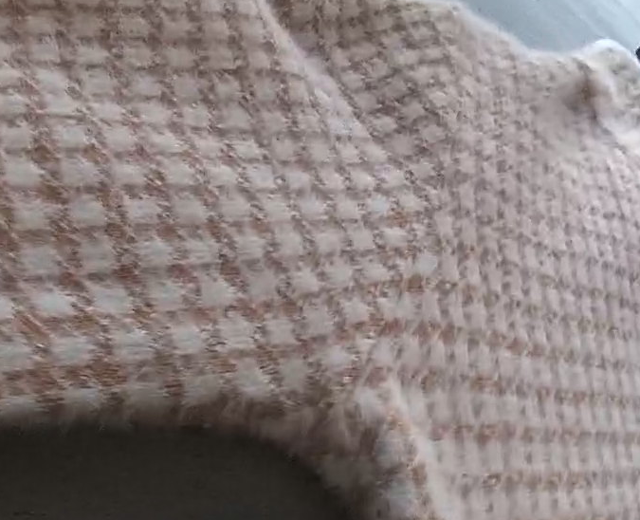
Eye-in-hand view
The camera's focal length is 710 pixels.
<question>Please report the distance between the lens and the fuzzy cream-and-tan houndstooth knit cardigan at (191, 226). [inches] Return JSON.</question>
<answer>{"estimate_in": 6.4}</answer>
